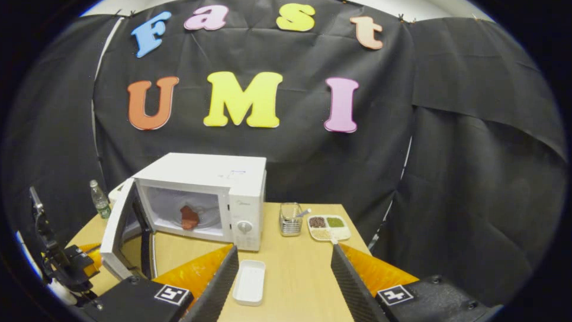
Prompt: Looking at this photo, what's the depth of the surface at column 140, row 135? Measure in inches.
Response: 30.4 in

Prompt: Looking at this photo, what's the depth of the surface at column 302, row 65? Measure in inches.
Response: 32.2 in

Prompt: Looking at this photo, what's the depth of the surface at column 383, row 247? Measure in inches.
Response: 41.3 in

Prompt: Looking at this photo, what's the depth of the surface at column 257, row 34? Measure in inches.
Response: 29.2 in

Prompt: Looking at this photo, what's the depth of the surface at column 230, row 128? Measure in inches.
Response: 34.5 in

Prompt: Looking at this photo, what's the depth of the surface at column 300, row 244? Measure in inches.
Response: 23.7 in

